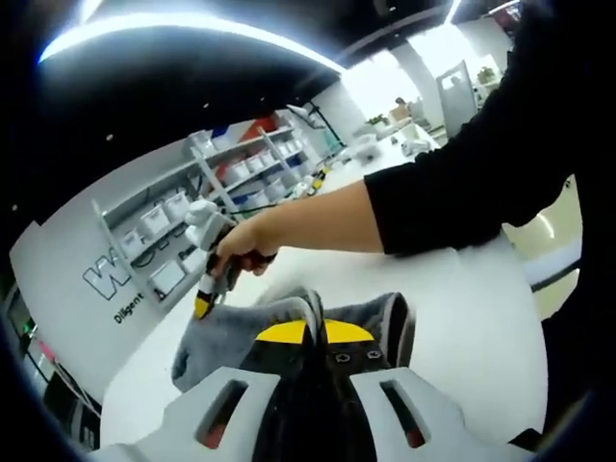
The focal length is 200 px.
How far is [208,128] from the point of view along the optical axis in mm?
3148

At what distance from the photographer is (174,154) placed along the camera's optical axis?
102.18 inches

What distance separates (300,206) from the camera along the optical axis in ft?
0.885

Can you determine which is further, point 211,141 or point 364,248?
point 211,141

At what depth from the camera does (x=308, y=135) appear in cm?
490.7

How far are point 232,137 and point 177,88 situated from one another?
2.001 m

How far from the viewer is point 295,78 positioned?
3.498 metres

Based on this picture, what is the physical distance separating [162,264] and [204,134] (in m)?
1.911

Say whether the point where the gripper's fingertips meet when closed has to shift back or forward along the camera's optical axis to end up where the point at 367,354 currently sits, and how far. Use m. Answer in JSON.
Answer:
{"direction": "back", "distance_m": 0.049}

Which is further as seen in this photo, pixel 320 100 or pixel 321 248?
pixel 320 100

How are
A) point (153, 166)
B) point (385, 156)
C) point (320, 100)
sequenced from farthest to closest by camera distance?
point (320, 100)
point (153, 166)
point (385, 156)

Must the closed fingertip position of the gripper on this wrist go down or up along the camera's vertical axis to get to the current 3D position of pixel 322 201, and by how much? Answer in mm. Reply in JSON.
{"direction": "up", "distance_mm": 87}

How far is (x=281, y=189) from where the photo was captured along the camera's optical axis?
3520 millimetres

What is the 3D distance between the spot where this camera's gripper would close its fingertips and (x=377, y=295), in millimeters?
122

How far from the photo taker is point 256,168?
3.094 m

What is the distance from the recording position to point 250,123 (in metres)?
4.184

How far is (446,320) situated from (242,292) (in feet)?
1.450

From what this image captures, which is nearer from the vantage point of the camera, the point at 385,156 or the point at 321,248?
the point at 321,248

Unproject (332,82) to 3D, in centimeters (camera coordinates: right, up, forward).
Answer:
(57.1, 399.8, 446.5)

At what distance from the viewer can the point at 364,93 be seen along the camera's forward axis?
4.278 m

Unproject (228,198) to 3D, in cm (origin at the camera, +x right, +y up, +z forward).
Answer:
(-106.3, 40.1, 245.6)

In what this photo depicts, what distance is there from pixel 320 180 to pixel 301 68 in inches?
148.02

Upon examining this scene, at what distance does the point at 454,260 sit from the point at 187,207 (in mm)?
2433

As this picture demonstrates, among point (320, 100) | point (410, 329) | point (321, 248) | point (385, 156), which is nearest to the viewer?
point (410, 329)

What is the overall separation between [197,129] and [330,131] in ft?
8.270

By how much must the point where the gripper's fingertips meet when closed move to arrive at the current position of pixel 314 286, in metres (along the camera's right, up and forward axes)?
(0.007, -0.037, 0.186)

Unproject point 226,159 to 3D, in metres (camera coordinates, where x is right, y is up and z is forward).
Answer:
(-1.418, 1.183, 3.071)
